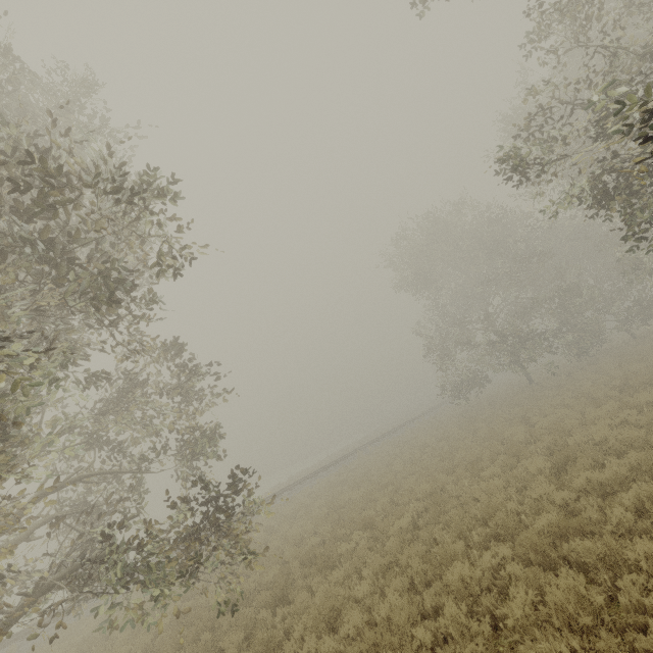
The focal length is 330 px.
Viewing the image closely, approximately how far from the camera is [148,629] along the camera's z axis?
6.86 meters

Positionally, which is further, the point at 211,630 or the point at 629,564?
the point at 211,630

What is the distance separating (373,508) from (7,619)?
35.2ft

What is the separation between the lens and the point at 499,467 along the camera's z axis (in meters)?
11.1

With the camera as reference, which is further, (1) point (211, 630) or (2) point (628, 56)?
(1) point (211, 630)

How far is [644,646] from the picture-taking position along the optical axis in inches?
149

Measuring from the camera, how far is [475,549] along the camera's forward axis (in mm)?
7578

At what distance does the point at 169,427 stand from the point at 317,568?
5.85 m

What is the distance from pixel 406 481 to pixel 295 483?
1631 centimetres

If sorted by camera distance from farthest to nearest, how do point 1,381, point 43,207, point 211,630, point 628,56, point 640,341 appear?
point 640,341 → point 211,630 → point 628,56 → point 43,207 → point 1,381

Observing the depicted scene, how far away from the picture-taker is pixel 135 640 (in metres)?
10.1

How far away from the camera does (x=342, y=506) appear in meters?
15.2

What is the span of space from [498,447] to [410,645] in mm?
9843

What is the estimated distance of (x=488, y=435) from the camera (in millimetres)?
16406

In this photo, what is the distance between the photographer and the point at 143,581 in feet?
23.1

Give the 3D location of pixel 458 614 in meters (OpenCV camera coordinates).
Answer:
(2.04, 4.45, 5.04)

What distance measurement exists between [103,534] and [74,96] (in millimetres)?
12372

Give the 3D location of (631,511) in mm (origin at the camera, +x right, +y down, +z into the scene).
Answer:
(5498, 3343, 5895)

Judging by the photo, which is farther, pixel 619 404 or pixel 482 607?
pixel 619 404

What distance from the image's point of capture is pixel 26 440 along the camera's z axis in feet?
18.3

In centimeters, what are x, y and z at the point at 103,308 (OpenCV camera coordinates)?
(-777, -62, 1138)

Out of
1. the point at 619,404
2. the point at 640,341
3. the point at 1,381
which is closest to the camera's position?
the point at 1,381

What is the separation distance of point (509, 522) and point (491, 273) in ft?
66.6
